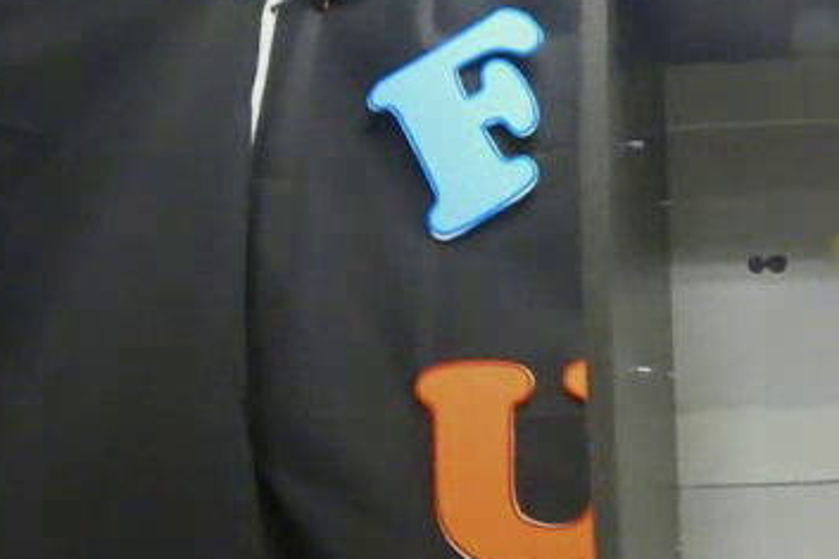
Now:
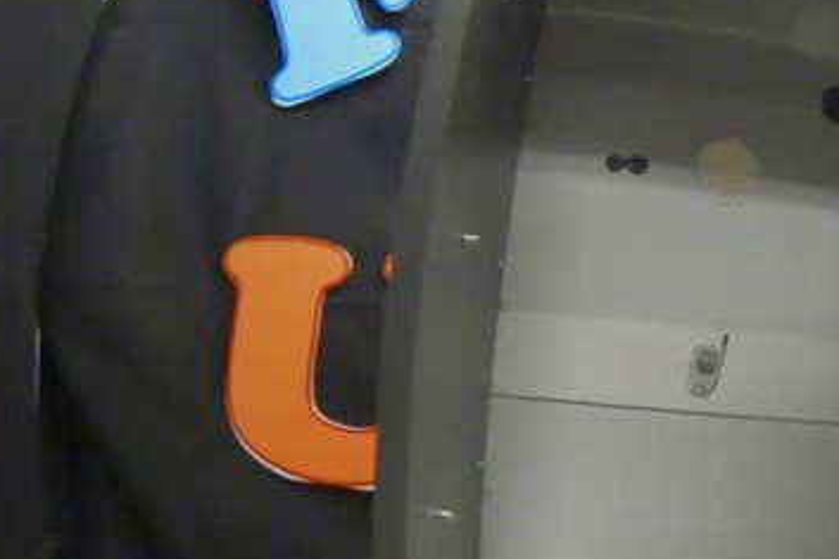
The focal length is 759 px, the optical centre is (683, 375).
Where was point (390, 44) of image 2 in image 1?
[529, 168]
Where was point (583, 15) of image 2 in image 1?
[702, 129]
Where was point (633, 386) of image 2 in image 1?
[805, 463]
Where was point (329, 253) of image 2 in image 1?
[511, 372]
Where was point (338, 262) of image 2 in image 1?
[521, 379]
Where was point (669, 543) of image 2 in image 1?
out of view
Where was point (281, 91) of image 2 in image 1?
[438, 226]
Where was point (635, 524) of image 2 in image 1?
out of view
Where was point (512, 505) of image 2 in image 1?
out of view
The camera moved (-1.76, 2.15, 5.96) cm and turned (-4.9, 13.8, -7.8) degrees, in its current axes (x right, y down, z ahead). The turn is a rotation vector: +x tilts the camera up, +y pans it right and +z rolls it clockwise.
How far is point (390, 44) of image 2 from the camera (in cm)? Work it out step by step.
Same point in image 1: (529, 168)
Lens distortion: too large to triangulate
Depth by eye ≈ 70.1 cm
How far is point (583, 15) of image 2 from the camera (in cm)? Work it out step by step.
Same point in image 1: (702, 129)
Lens distortion: too large to triangulate
Depth by eye ≈ 53.3 cm
